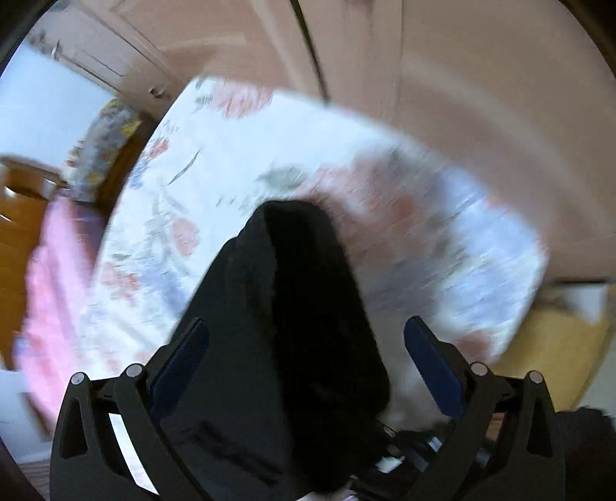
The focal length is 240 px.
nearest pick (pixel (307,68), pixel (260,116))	pixel (307,68)
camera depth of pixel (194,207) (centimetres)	26.9
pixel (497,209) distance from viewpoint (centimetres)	18.7
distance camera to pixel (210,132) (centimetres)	27.3
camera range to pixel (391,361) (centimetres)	20.4
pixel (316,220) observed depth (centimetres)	22.4
